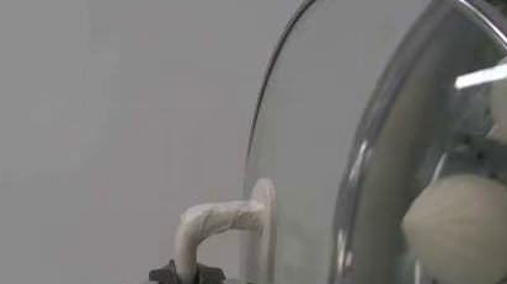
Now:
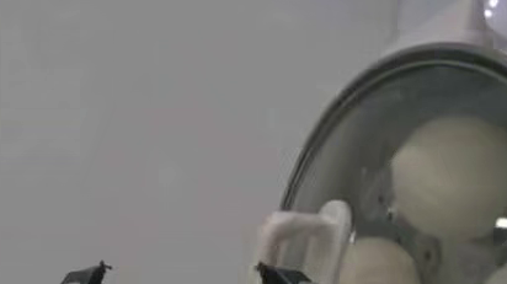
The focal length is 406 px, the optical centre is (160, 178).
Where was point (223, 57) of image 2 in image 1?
[271, 33]
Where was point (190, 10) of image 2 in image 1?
out of view
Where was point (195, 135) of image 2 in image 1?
[242, 116]
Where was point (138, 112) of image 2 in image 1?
[183, 93]
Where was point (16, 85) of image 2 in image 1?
[61, 69]
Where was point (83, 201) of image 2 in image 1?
[127, 184]
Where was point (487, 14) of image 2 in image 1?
out of view
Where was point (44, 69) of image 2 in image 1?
[89, 53]
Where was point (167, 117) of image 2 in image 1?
[213, 98]
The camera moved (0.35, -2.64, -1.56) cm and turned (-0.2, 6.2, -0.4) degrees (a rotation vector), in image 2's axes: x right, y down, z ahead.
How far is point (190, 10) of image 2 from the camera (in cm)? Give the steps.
Same point in image 1: out of view, so can't triangulate
Estimated depth ~ 59.5 cm
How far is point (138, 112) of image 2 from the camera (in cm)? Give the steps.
Same point in image 1: (183, 93)
Lens distortion: small
With the camera's turn undone = (183, 93) rotated by (0.2, -6.2, 0.4) degrees = (140, 92)
Disparity in y = 92 - 112 = -20 px
Pixels from centre = 92 - 178 = -86 px
Depth = (focal length * move down - pixels from centre * move ahead) / disparity = (406 * (-2.64) - (-86) * (-1.56)) / (-20) = (-1071.84 - 134.16) / (-20) = -1206 / (-20) = 60.3 cm
